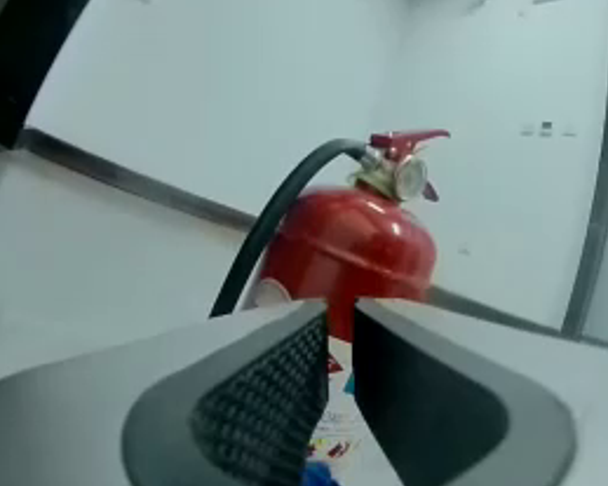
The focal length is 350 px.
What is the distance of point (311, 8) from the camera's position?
8.251 feet

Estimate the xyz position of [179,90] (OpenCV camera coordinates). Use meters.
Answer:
(-0.893, -1.015, 2.261)

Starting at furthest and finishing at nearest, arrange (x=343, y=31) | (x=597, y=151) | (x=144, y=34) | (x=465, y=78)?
(x=343, y=31) → (x=465, y=78) → (x=144, y=34) → (x=597, y=151)

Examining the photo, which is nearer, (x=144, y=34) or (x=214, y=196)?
(x=144, y=34)

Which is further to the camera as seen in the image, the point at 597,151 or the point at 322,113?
the point at 322,113

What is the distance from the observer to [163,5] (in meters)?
2.00

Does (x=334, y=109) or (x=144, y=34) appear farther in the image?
(x=334, y=109)

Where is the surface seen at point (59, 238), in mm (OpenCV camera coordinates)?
(-1509, 48, 2059)

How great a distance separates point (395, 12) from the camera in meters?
2.96

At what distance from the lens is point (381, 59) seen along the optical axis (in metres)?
3.03

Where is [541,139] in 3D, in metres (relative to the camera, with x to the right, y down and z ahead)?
(1.471, -0.566, 1.848)

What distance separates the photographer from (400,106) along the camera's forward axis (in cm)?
288.7

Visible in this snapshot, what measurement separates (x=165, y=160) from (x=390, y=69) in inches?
88.93

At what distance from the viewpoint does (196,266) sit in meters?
2.57

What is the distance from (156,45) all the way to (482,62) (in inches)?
95.84

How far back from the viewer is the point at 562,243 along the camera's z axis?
1.70 m

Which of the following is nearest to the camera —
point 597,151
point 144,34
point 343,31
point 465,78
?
point 597,151

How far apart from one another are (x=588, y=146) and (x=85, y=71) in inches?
122.95

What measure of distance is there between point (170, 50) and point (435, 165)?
82.62 inches

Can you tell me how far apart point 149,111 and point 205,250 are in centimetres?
103.9

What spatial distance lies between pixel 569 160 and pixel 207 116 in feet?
7.90

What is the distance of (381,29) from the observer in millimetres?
2924

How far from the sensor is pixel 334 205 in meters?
0.23
